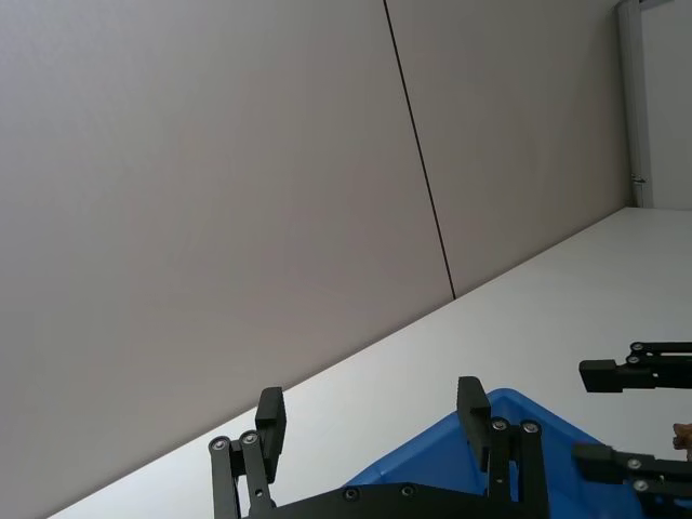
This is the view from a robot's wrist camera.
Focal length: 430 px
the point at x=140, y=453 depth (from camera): 0.478 metres
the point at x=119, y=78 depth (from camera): 0.422 metres
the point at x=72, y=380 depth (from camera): 0.437 metres
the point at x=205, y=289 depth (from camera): 0.487 metres
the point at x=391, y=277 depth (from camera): 0.602 metres
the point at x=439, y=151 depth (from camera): 0.606 metres
